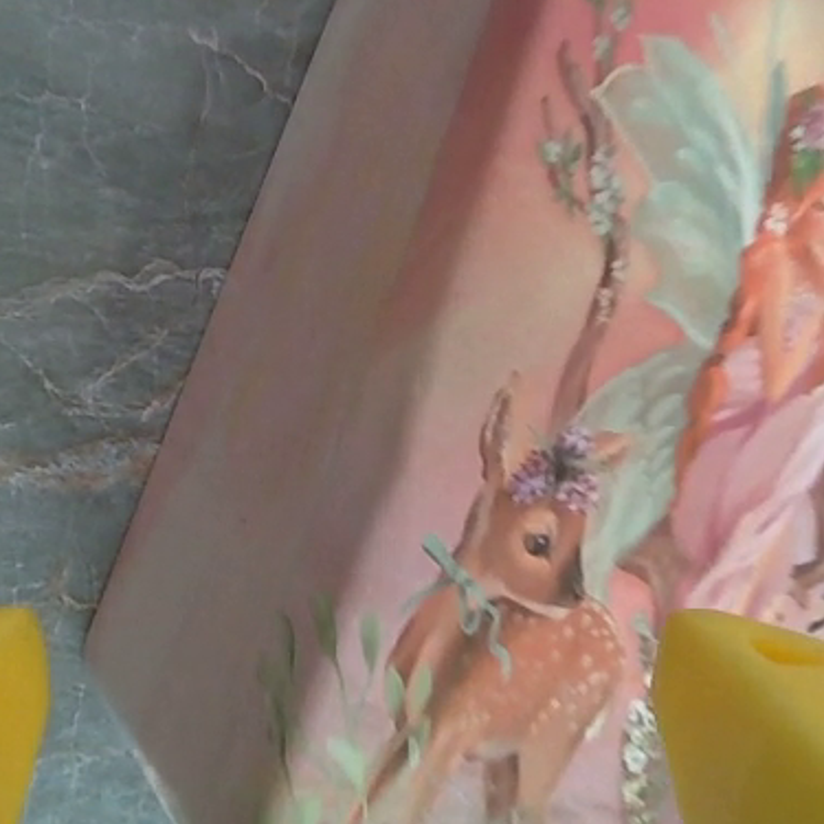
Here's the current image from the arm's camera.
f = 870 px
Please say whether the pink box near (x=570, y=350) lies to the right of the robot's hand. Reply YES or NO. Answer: YES.
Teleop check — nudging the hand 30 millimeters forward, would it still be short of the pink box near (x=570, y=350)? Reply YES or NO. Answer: YES.
